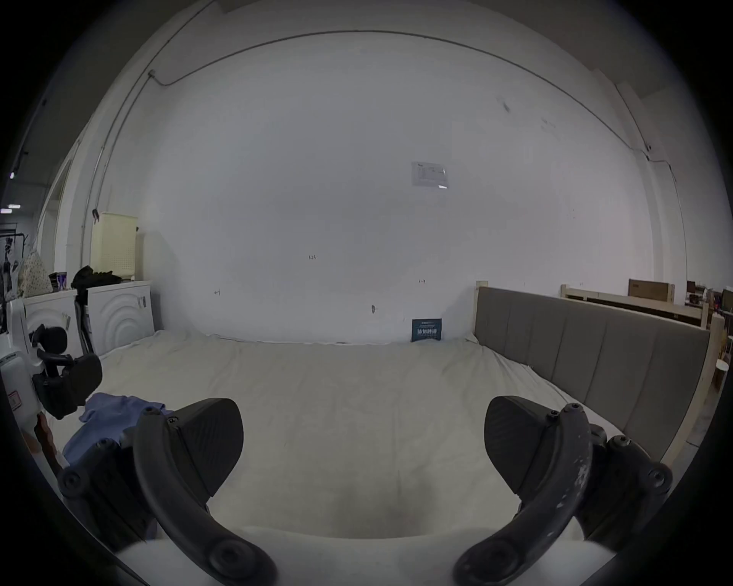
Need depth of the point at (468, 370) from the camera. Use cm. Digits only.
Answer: 72.3
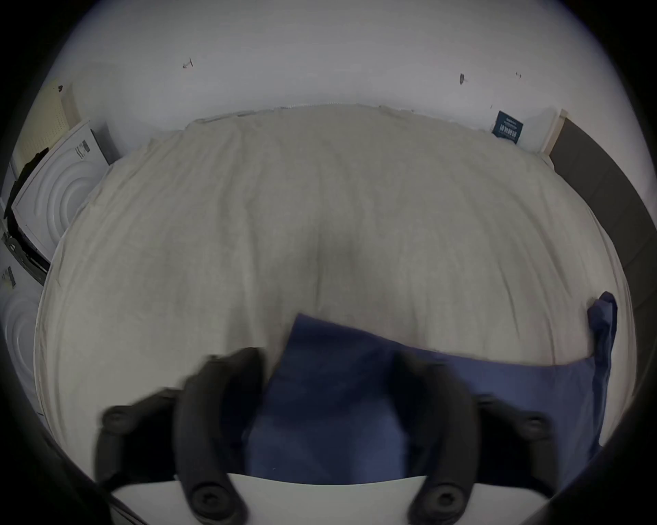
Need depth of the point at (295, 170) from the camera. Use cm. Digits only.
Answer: 22.0
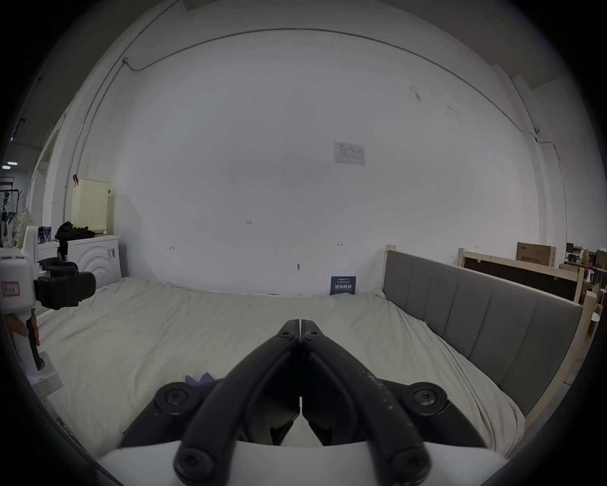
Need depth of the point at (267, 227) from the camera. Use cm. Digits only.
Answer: 115.9
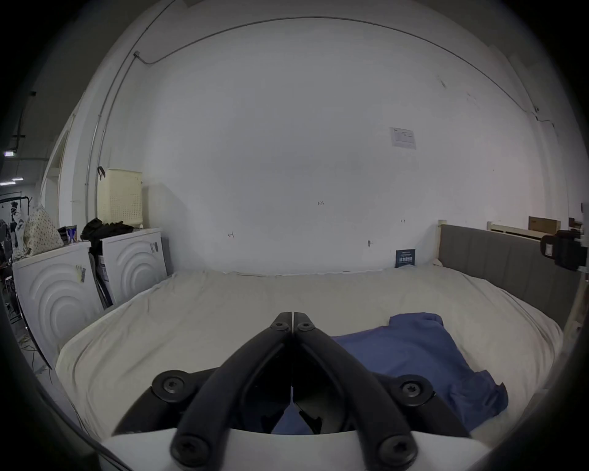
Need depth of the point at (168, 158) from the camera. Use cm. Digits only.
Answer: 116.3
